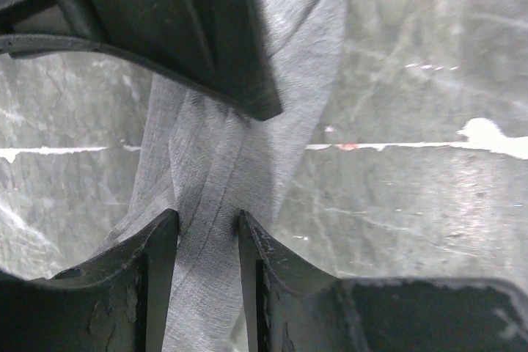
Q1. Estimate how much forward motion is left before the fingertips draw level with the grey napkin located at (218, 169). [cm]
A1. 2.6 cm

